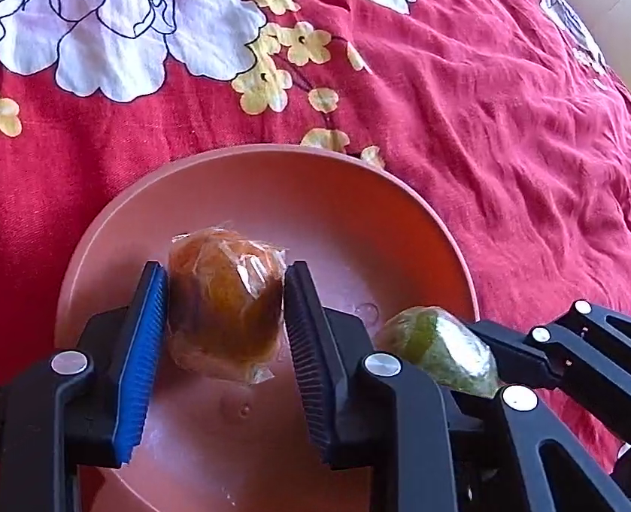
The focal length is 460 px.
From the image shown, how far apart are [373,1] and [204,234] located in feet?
0.713

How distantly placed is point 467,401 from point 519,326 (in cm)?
14.6

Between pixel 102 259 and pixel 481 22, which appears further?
pixel 481 22

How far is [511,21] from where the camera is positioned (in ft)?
1.244

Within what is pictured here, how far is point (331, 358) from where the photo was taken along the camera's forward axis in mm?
89

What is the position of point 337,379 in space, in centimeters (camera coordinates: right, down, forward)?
(0.5, 2.3, 8.4)

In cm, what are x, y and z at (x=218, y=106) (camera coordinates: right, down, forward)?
(-4.0, -6.2, 18.3)

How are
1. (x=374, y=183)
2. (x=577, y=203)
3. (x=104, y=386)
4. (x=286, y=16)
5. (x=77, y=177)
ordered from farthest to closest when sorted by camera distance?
(x=577, y=203), (x=286, y=16), (x=374, y=183), (x=77, y=177), (x=104, y=386)

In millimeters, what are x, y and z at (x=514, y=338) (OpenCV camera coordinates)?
(73, 32, 158)

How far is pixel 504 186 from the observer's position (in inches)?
10.09

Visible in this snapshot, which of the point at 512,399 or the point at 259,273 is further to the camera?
the point at 259,273

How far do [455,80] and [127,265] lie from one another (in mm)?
227

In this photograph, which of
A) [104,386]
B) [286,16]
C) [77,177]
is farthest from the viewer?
[286,16]

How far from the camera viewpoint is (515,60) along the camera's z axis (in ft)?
1.012

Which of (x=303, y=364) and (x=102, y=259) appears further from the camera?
(x=102, y=259)

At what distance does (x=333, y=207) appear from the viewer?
182 millimetres

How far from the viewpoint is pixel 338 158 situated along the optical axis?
177 millimetres

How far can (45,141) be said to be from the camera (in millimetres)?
138

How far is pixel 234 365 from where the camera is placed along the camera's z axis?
0.118 m

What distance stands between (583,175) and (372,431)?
30.6cm

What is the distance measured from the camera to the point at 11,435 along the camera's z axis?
57 millimetres

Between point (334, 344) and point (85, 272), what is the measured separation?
7.3 centimetres

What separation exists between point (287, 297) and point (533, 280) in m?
0.180
